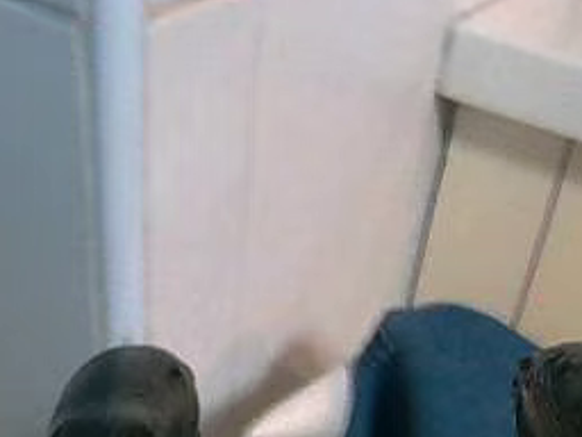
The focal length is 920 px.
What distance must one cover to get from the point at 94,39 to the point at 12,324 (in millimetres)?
126

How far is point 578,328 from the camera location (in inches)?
18.55

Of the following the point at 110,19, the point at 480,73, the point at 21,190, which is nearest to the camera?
the point at 110,19

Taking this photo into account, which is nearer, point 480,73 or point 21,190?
point 21,190

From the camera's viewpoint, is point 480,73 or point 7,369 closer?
point 7,369

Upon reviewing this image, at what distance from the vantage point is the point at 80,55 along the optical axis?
24.4 cm

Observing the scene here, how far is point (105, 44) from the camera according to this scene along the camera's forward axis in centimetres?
23.9

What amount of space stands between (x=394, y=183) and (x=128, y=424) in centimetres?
37.1

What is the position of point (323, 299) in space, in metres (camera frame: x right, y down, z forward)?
(0.014, 0.037, 0.419)

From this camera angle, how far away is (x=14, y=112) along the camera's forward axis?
26.8cm

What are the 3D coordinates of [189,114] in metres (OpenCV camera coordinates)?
(-0.030, -0.029, 0.272)

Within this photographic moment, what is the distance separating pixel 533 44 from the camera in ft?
1.378

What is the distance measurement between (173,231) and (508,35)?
0.209 m

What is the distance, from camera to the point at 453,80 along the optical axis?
17.37 inches

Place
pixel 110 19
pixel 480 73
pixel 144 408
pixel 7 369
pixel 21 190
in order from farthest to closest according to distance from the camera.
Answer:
pixel 480 73 → pixel 7 369 → pixel 21 190 → pixel 110 19 → pixel 144 408

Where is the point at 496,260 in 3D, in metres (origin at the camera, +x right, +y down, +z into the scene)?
(0.107, 0.023, 0.482)

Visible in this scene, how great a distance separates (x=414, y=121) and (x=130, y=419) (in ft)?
1.208

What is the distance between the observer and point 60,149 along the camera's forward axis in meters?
0.264

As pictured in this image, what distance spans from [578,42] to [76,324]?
0.265m

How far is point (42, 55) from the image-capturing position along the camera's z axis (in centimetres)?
25.2

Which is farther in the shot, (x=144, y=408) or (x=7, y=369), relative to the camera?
(x=7, y=369)

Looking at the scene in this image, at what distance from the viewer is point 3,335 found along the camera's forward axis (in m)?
0.329

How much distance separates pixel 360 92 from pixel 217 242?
3.76 inches
